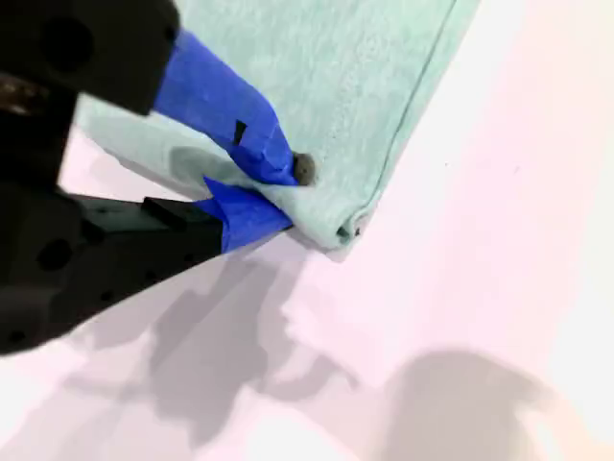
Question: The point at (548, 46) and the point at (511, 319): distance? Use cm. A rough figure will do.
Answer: About 7 centimeters, straight-line.

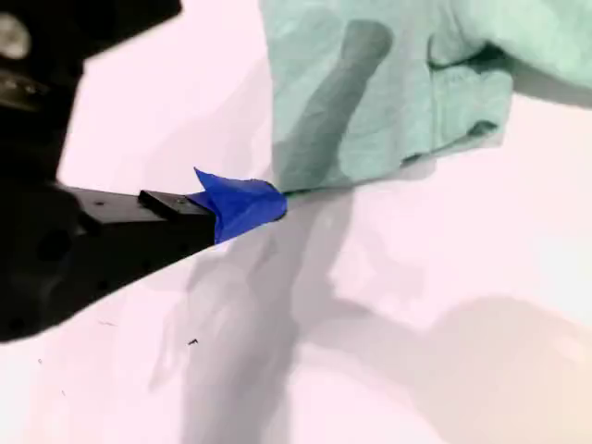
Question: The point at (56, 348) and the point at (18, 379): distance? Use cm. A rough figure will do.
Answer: About 4 centimeters, straight-line.

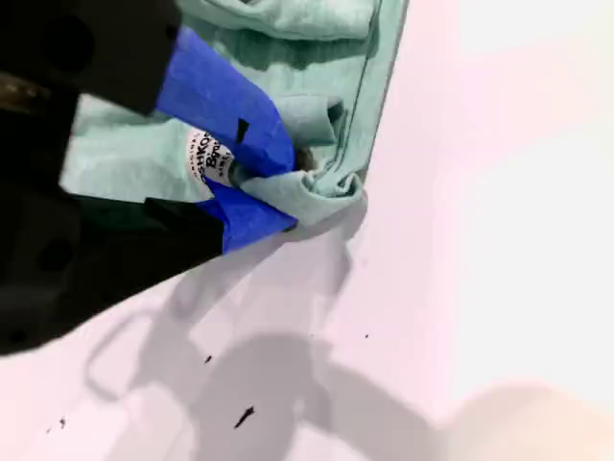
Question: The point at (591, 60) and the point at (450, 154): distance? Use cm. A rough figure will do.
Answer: About 3 centimeters, straight-line.

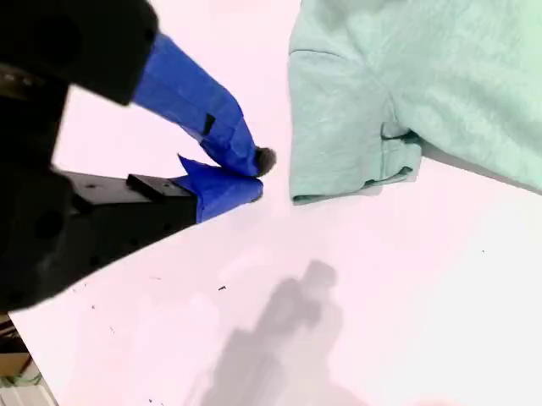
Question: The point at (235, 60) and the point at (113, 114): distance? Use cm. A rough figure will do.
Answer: About 13 centimeters, straight-line.

